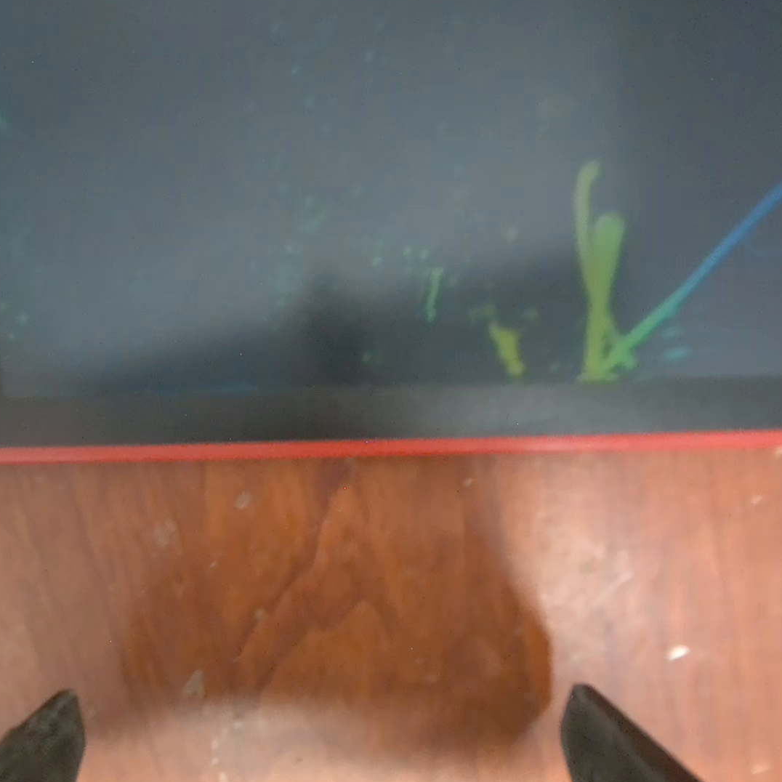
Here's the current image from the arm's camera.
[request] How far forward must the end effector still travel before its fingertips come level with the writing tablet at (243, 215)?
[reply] 3.2cm forward.
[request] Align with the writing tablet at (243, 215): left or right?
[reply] Left.
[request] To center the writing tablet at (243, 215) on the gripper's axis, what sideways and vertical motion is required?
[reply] 1.5cm left, then 8.0cm up.
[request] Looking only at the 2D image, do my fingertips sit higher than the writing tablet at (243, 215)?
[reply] No.
